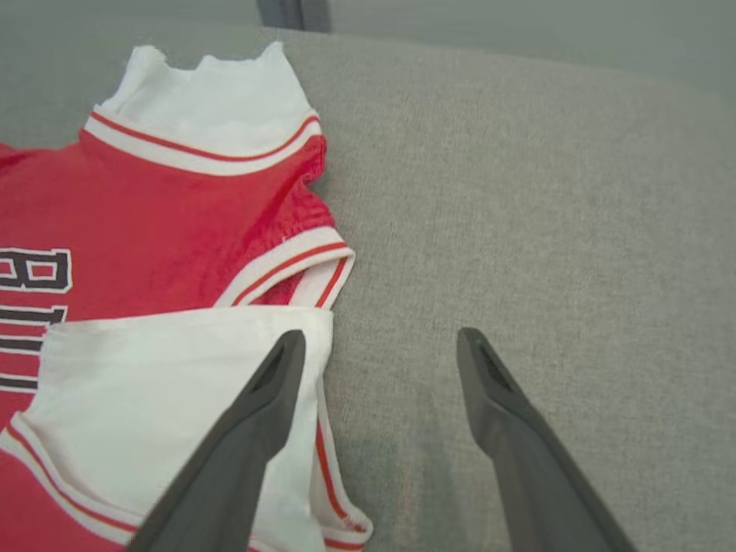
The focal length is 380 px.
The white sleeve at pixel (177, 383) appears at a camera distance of 17.1 centimetres.
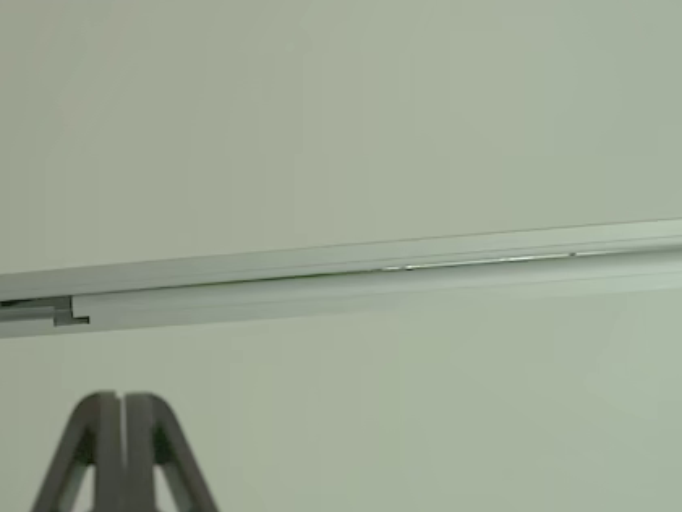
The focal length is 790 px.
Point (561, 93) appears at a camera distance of 78.2 centimetres.
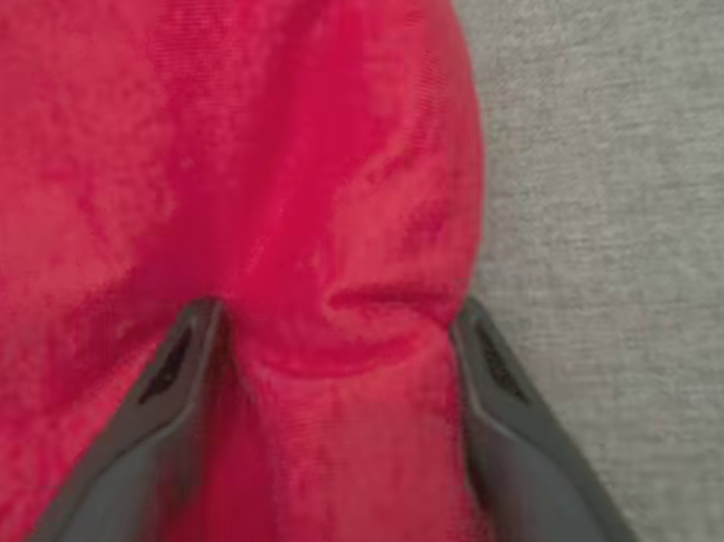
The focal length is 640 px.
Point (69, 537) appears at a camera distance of 6.4 centimetres.
